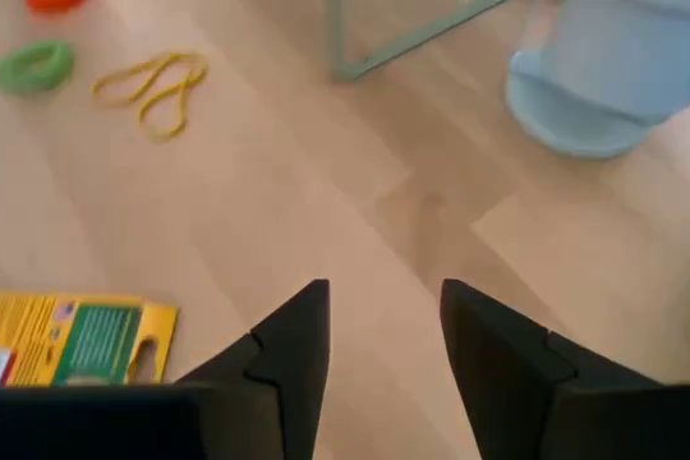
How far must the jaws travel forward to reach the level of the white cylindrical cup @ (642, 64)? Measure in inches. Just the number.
5.2

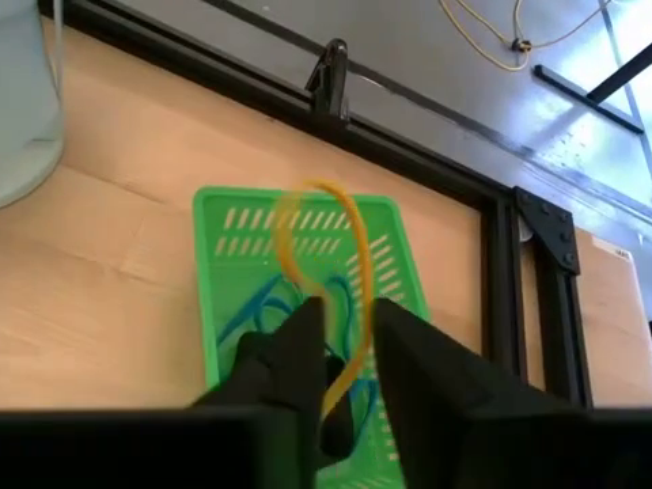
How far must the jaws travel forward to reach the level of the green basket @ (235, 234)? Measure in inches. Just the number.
5.0

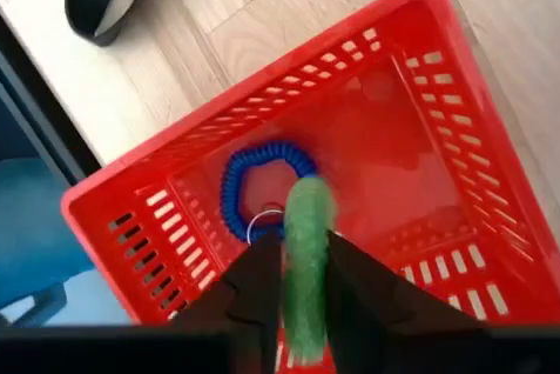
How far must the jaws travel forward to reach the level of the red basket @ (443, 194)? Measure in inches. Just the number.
2.2

